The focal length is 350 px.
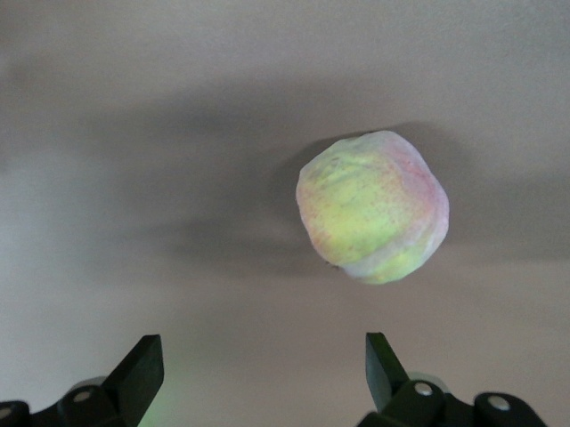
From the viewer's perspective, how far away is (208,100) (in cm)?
22.0

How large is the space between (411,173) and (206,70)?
0.139 metres

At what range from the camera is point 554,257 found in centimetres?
20.8

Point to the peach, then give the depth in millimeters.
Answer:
(374, 207), 151 millimeters

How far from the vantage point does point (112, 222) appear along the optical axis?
0.961 ft

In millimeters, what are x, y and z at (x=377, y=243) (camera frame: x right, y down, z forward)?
(41, 13, 156)

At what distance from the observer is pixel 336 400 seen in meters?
0.320

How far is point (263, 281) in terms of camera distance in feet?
0.908

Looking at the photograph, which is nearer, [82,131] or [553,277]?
[553,277]

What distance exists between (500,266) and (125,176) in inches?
10.79

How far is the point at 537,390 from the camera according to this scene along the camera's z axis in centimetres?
25.5

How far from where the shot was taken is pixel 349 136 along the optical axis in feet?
0.680

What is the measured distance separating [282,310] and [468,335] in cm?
14.1

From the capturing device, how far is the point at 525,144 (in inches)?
7.26

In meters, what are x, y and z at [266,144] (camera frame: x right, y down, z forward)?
(-0.013, -0.045, 0.222)

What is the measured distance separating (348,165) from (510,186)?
10.7cm

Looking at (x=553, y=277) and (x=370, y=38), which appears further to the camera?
(x=553, y=277)
